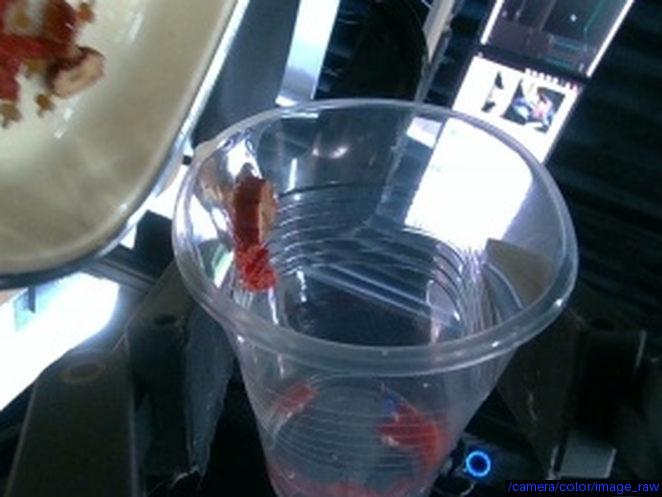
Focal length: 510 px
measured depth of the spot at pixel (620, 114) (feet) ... 7
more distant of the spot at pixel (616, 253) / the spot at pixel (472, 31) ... spot at pixel (616, 253)
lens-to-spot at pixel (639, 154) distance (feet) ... 7
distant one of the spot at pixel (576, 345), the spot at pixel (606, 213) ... spot at pixel (606, 213)
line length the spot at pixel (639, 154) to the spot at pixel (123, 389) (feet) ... 8
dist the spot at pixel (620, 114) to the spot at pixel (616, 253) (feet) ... 2
